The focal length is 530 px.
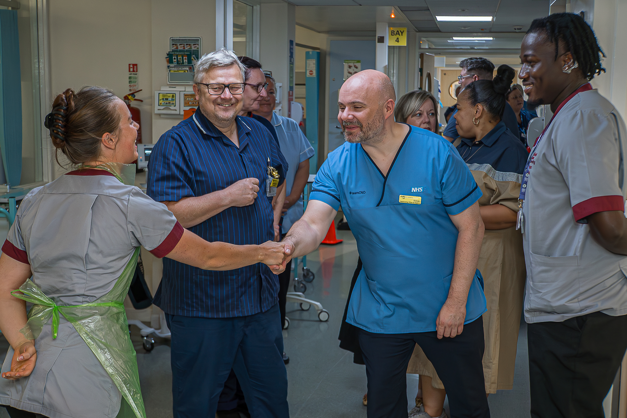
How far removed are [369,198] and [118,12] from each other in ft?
11.2

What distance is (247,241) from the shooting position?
6.89 feet

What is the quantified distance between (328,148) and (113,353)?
7.89 metres

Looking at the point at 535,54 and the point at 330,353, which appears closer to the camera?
the point at 535,54

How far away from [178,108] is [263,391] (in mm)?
2724

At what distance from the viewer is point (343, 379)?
3254 millimetres

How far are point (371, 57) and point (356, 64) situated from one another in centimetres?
28

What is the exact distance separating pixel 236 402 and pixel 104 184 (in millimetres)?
1718

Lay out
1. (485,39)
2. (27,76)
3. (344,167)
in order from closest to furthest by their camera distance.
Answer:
(344,167) → (27,76) → (485,39)

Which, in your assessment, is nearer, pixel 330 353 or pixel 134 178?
pixel 134 178

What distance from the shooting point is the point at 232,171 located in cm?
209

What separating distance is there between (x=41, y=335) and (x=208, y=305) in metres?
0.65

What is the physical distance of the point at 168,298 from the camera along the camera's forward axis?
81.3 inches

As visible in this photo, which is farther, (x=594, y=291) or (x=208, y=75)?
(x=208, y=75)

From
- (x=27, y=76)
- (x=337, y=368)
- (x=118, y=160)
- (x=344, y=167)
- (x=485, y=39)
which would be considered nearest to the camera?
(x=118, y=160)

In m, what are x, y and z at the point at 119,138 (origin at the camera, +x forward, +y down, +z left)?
(1.59, -0.21, 0.59)

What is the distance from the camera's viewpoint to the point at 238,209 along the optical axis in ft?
6.81

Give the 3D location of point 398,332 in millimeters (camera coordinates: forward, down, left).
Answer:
(1892, 443, -304)

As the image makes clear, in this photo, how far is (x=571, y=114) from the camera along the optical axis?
1.72m

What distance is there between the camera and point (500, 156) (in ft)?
8.07

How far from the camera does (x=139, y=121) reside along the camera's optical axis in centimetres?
441

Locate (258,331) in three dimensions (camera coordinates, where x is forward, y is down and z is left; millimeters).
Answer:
(2125, 493, 223)

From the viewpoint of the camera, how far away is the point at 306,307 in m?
4.57
